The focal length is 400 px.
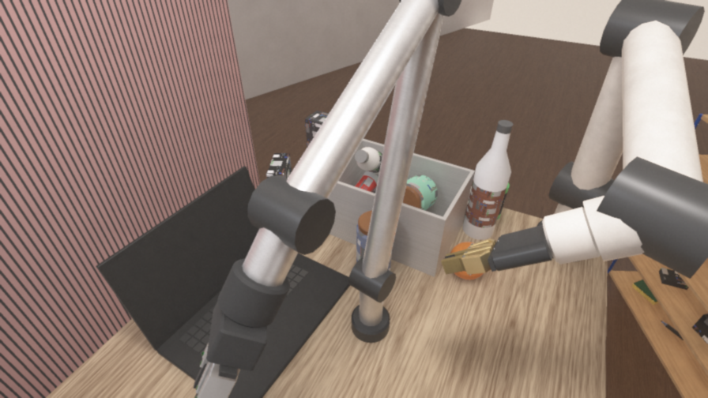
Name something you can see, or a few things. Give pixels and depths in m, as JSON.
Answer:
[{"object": "laptop", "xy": [193, 277], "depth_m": 0.794}, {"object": "bottle", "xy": [369, 159], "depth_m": 0.914}]

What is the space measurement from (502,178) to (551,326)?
317 mm

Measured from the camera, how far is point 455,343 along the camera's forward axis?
0.77 m

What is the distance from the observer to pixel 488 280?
894 mm

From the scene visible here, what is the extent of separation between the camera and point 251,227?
905 millimetres

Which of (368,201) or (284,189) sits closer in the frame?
(284,189)

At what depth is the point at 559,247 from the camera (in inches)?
18.63

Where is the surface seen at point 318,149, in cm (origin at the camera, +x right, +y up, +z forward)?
(-3.4, 4.8, 39.3)

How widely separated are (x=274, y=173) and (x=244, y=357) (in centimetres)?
57.9

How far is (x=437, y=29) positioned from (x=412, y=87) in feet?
0.25

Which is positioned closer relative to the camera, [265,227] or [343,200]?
[265,227]

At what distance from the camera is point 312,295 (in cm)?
84.6

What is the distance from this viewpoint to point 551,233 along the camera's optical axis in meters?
0.48

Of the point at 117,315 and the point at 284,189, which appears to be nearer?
the point at 284,189

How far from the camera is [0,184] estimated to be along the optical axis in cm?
76.4

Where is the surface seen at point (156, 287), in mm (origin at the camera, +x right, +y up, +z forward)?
(-359, -161, 731)

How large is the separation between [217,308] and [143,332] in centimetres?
39.5

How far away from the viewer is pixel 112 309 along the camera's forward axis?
3.551 feet
